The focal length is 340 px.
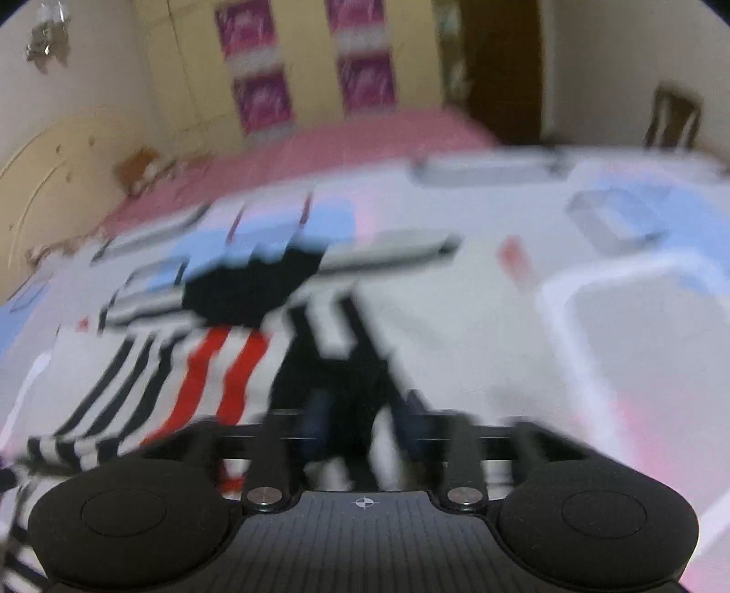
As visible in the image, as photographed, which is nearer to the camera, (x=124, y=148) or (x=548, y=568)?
(x=548, y=568)

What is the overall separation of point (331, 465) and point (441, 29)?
3053 mm

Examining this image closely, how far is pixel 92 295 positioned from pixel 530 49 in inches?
141.38

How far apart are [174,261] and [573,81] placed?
3398 millimetres

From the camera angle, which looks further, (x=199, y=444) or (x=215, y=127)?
(x=215, y=127)

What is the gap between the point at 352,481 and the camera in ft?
0.560

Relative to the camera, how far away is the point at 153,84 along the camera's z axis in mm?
1717

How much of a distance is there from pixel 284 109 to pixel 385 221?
7.563 feet

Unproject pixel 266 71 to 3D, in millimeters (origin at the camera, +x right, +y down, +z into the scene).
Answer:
(-708, -1733, 1879)

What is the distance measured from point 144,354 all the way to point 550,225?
43.5cm

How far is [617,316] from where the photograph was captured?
8.92 inches

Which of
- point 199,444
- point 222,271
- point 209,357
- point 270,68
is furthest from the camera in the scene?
point 270,68

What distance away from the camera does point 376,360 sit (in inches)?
9.02

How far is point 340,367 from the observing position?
0.227 meters

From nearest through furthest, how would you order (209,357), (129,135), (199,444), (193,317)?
(199,444) < (209,357) < (193,317) < (129,135)

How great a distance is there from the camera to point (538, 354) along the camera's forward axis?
0.215 metres

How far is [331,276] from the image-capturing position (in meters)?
0.307

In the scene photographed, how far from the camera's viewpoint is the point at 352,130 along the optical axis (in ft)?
5.225

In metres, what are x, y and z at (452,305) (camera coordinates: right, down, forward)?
(0.067, -0.009, 0.260)

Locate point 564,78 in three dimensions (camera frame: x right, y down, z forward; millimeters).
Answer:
(1849, -2235, 2199)

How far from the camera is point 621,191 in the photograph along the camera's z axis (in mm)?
373

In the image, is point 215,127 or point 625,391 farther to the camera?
point 215,127

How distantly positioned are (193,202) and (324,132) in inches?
31.17
